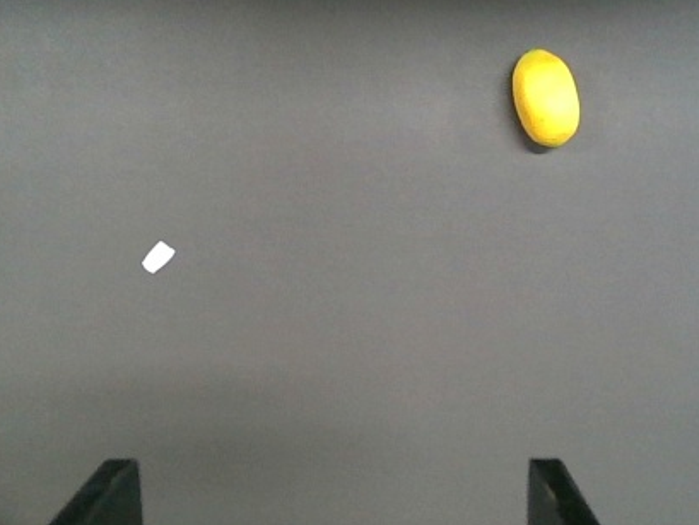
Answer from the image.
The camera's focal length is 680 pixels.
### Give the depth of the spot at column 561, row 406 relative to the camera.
60.1 cm

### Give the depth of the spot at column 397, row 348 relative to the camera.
59.4 cm

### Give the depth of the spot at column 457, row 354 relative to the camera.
59.4 cm

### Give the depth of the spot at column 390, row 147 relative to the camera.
56.7 cm

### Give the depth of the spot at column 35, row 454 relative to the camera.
61.6 cm

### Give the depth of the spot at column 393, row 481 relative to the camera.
61.6 cm

